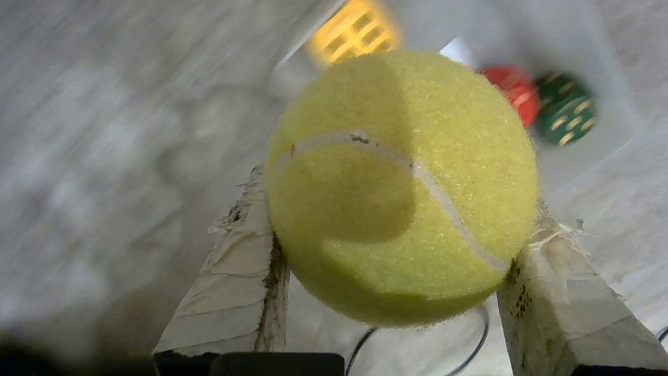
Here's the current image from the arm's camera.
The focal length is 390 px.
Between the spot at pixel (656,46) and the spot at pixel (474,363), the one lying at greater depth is the spot at pixel (474,363).
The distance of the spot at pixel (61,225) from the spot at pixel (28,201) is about 3 centimeters.
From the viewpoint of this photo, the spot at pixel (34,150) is 32 centimeters away.
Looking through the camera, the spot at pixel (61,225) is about 36 centimeters away.
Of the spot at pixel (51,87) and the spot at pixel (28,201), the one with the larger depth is the spot at pixel (28,201).
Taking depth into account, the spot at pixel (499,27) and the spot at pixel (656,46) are 18 centimeters apart.
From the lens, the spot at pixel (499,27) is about 32 centimeters away.
